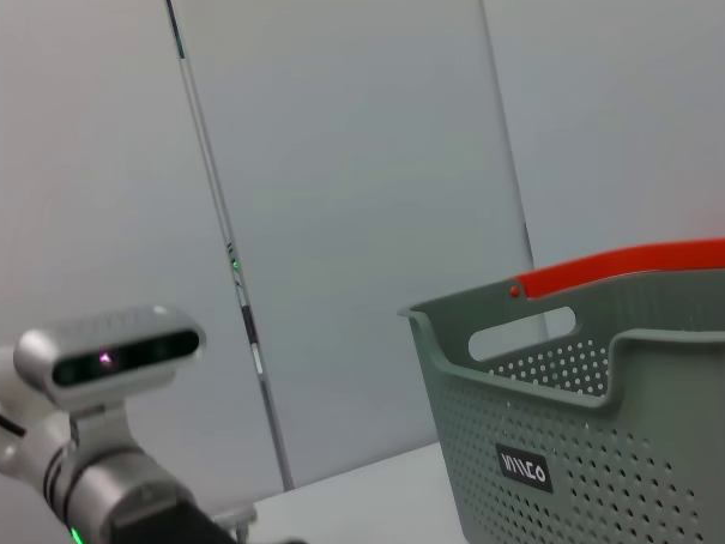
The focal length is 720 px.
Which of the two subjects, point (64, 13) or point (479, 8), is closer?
point (64, 13)

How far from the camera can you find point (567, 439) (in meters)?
0.391

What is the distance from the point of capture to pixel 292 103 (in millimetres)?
809

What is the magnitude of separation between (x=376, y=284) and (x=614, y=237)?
26.5cm

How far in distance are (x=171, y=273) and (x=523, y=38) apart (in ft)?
1.526

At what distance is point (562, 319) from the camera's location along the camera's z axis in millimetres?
882

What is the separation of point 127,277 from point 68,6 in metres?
0.281

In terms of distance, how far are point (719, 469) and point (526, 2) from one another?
61.9cm

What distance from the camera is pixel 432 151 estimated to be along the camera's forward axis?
0.854 metres

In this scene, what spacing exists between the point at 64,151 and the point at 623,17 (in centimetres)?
56.5

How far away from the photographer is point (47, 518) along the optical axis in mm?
761

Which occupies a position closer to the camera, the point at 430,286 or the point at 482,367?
the point at 482,367

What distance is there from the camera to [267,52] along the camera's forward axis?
2.625 feet

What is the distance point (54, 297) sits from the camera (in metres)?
0.756

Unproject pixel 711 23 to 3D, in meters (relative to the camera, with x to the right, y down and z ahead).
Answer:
(0.286, -0.204, 0.595)

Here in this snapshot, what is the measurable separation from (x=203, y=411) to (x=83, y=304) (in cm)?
16.8

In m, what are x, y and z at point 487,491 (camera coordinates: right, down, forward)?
(0.086, 0.152, 0.503)

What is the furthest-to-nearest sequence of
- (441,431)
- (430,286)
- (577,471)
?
1. (430,286)
2. (441,431)
3. (577,471)

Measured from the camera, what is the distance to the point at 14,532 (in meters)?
0.753

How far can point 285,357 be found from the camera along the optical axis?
0.817 m

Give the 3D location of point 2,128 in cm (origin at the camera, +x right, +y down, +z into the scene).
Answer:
(-35.9, -14.3, 73.8)

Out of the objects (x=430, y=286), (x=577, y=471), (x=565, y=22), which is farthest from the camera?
(x=430, y=286)

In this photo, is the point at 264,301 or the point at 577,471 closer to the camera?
the point at 577,471
